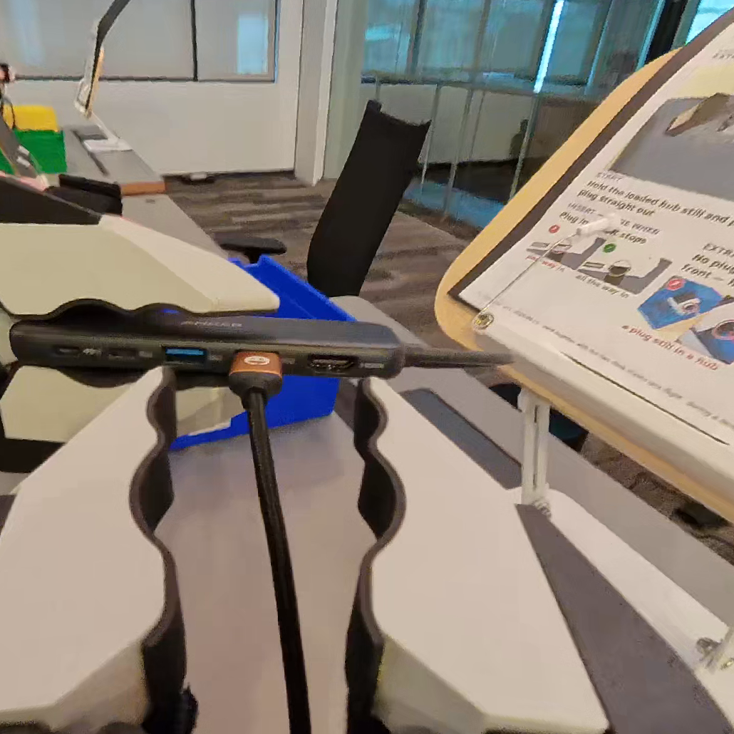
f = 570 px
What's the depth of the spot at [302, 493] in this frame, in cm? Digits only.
46.7

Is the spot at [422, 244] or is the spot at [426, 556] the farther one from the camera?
spot at [422, 244]

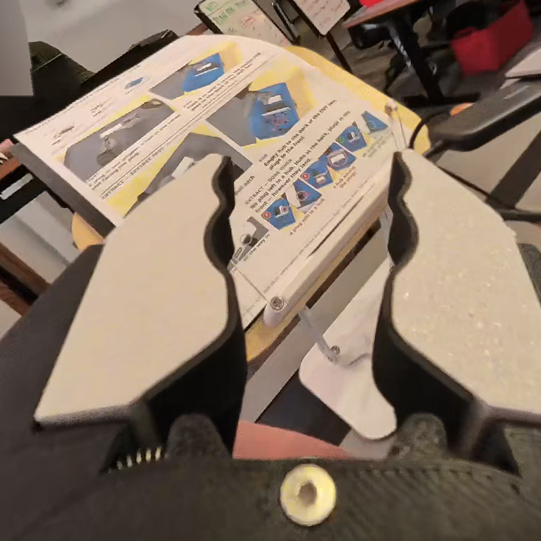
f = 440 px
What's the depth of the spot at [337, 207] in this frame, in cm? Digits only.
41.5

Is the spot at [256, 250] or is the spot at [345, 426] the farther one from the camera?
spot at [345, 426]

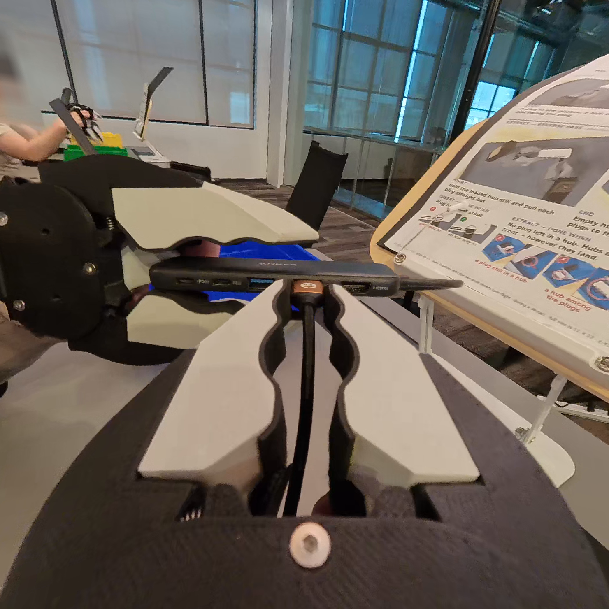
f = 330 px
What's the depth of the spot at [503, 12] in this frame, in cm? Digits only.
360.0

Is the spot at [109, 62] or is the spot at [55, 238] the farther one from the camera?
spot at [109, 62]

